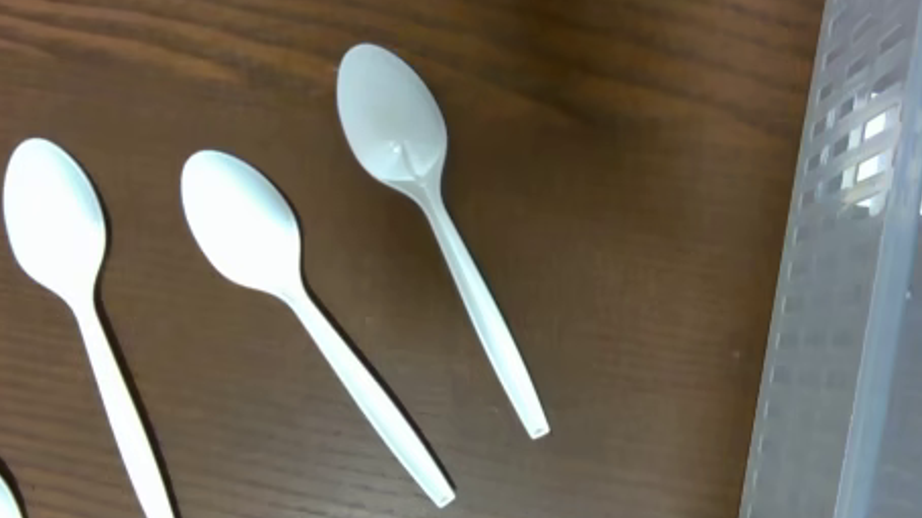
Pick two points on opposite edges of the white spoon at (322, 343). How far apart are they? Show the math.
Actual size ≈ 15.0 cm
Opposite edges: (195, 153), (408, 472)
Apparent size = √((408 − 195)² + (472 − 153)²) = 384 px
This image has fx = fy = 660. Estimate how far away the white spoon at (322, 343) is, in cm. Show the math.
Distance = focal length × actual size / apparent size = 660 × 15.0 / 384 = 25.8 cm
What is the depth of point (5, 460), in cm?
25.8
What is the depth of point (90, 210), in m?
0.256
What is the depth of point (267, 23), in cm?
25.6
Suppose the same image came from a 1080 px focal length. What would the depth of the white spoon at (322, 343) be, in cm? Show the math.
Distance = focal length × actual size / apparent size = 1080 × 15.0 / 384 = 42.2 cm
